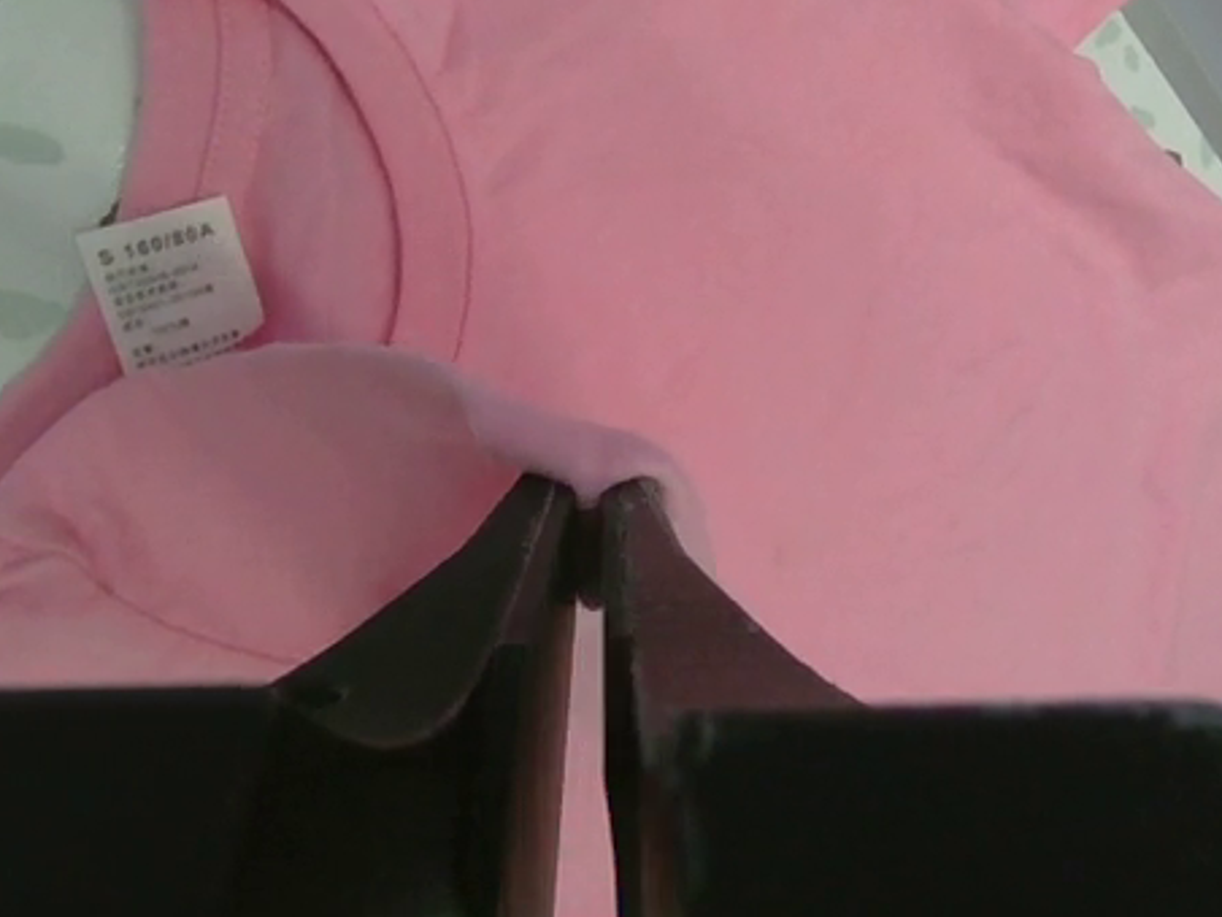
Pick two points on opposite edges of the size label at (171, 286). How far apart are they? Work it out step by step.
True size ≈ 3.0 cm
Edges: (105, 309), (246, 262)
Size in the image = √((246 − 105)² + (309 − 262)²) = 149 px
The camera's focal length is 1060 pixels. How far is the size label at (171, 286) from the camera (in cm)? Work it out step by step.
Distance = focal length × true size ÷ size in the image = 1060 × 3.0 ÷ 149 = 21.3 cm
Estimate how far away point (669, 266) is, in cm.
29.4
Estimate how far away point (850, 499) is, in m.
0.347
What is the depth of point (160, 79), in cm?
21.9
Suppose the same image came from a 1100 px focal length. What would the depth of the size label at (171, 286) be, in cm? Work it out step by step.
Distance = focal length × true size ÷ size in the image = 1100 × 3.0 ÷ 149 = 22.1 cm
